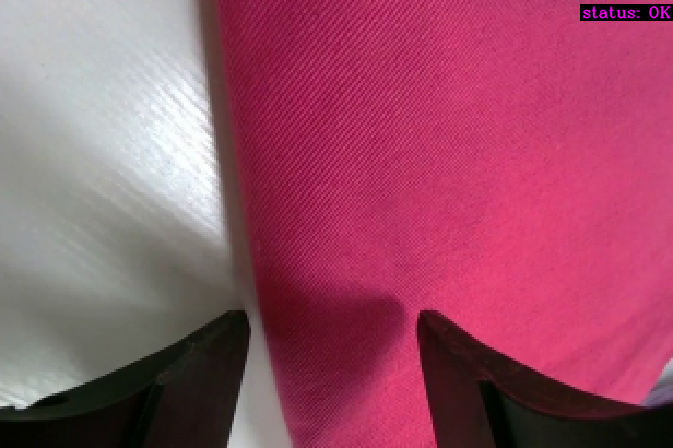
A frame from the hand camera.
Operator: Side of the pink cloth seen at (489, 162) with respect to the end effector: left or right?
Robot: Right
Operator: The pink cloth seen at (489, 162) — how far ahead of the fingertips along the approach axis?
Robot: 4.4 cm
